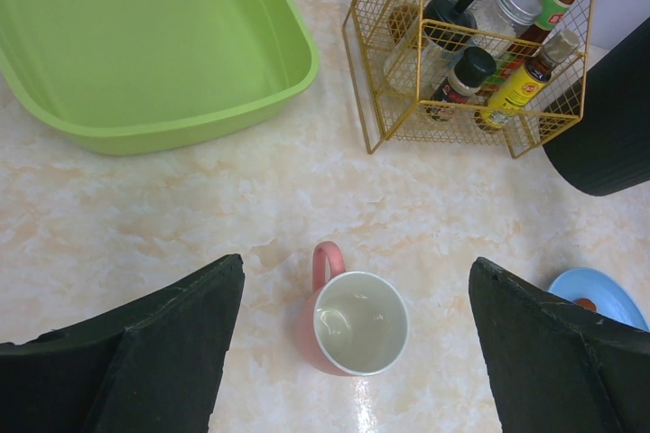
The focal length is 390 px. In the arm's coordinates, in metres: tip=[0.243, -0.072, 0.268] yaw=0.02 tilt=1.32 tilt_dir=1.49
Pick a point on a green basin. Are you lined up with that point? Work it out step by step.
Green basin: at (147, 76)
Going straight down, the gripper lands at: (254, 344)
Offset right in the image ≈ -0.146 m
Offset up in the image ≈ 0.271 m
Image right, in the arm's axes = (cos(yaw), sin(yaw)) = (cos(0.02), sin(0.02)) = (1.000, 0.020)
Image up, in the arm's axes = (-sin(yaw), cos(yaw)) = (-0.020, 1.000)
Move = offset right × image right + offset up × image up = -0.146 × (1.000, 0.020) + 0.271 × (-0.020, 1.000) = (-0.151, 0.268) m
Goal = tip + move = (0.243, -0.072) + (-0.151, 0.268) = (0.092, 0.196) m
Length of the move = √((-0.151)² + 0.268²) = 0.308 m
Lined up (within 0.02 m)? 0.308 ≥ 0.02, so no
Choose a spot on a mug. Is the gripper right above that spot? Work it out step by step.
Mug: at (352, 329)
Going straight down, the gripper lands at: (254, 344)
Offset right in the image ≈ 0.089 m
Offset up in the image ≈ 0.015 m
Image right, in the arm's axes = (cos(yaw), sin(yaw)) = (cos(0.02), sin(0.02)) = (1.000, 0.020)
Image up, in the arm's axes = (-sin(yaw), cos(yaw)) = (-0.020, 1.000)
Move = offset right × image right + offset up × image up = 0.089 × (1.000, 0.020) + 0.015 × (-0.020, 1.000) = (0.089, 0.017) m
Goal = tip + move = (0.243, -0.072) + (0.089, 0.017) = (0.332, -0.055) m
Length of the move = √(0.089² + 0.017²) = 0.091 m
Lined up (within 0.02 m)? 0.091 ≥ 0.02, so no
